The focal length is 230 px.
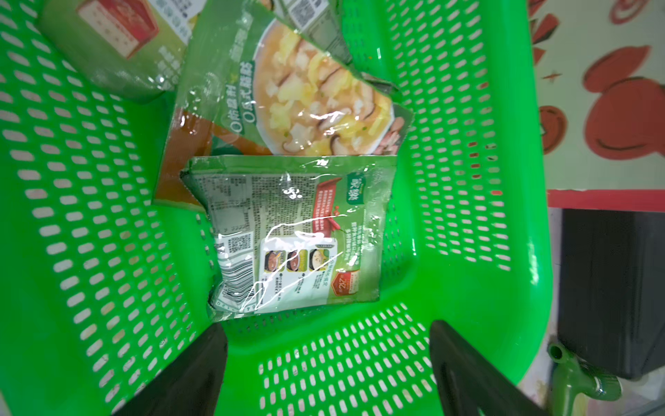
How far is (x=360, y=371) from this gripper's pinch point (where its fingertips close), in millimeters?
97

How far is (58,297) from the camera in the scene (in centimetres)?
9.1

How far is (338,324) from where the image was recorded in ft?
0.666

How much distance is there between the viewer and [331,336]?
19.4 centimetres

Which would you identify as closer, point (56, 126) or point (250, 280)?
point (56, 126)

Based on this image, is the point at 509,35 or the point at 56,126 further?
the point at 509,35

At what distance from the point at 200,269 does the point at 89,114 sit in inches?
4.52

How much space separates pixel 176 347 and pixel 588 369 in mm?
452

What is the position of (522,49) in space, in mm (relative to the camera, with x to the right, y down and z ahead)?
(111, -81, 132)

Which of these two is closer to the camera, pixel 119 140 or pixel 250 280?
pixel 119 140

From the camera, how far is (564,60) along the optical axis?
0.163 meters

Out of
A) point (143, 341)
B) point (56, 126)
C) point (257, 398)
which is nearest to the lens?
point (56, 126)

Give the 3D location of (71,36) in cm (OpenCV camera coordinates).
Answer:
(-12.1, -7.3, 10.9)

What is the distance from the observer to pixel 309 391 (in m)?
0.160

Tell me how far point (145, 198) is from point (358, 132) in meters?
0.145

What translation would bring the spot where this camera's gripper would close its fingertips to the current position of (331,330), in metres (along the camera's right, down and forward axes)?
(0.003, 0.052, 0.104)

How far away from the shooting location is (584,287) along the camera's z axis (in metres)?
0.268

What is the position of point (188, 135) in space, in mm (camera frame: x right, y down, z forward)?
(-83, -37, 139)

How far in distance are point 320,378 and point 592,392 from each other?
1.166 ft

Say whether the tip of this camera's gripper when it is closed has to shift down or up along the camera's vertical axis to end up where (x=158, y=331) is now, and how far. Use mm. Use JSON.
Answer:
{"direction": "down", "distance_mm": 20}

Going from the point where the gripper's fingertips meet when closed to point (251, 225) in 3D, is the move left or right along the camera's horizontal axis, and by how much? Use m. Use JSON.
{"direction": "left", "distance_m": 0.054}

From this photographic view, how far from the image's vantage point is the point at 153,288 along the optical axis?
0.460 ft

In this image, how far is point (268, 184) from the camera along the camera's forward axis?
6.22 inches

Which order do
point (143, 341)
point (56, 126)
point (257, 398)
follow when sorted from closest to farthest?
point (56, 126)
point (143, 341)
point (257, 398)

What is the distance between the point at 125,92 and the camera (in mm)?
126

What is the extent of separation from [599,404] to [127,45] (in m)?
0.624

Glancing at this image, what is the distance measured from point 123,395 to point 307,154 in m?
0.150
